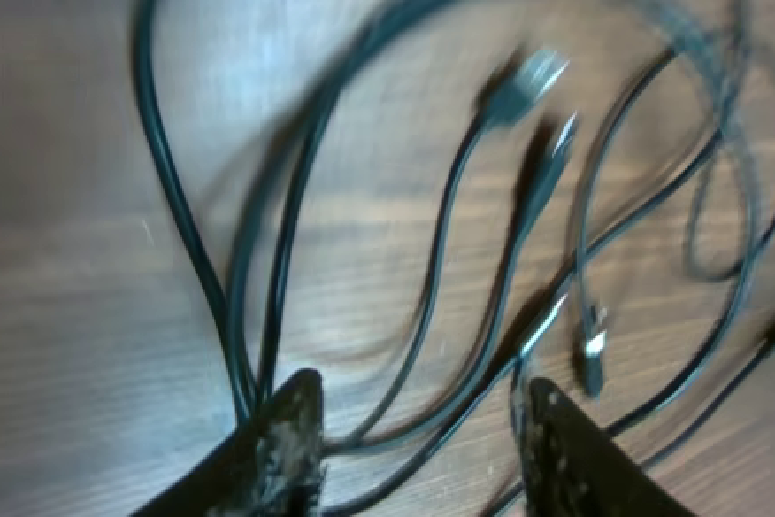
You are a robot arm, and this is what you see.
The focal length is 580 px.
1. Before grasping, in my camera's picture, do I need to go up or down to point straight at the small plug near <526, 77>?
up
2. Would the gripper still be short of the small plug near <526, 77> after advancing 30 centimetres in the direction it points? Yes or no?
no
3. Horizontal alignment with the small plug near <526, 77> requires moving which way, left or right?
right
